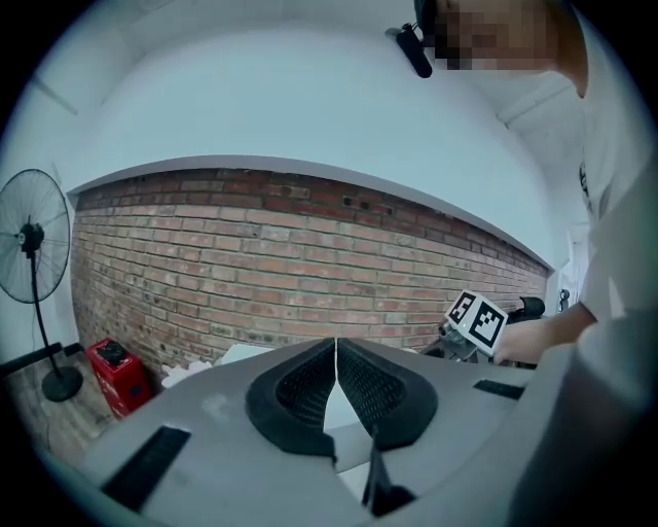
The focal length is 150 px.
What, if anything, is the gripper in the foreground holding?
The gripper does not appear to be holding anything.
How far away does the brick wall at pixel (258, 268) sit from the point where this was shot in centimetres?
Roughly 53.3 centimetres.
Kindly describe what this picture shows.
The picture shows a gripper with black ridged pads in front of a brick wall beneath a pale upper wall, with a standing fan and a red box on the left and a person in a white top on the right beside a device bearing black-and-white square markers.
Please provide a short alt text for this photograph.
A wide-angle gripper view shows a room with a brick wall, a standing fan and a person at the right.
Quick one: depth of the surface at (384, 283) in centimetres?
Estimated at 61.1 centimetres.
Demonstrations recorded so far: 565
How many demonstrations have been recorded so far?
565 demonstrations
For my depth test, please say which of the surface at (474, 255) and the surface at (199, 237) is the farther object.
The surface at (474, 255) is further away.
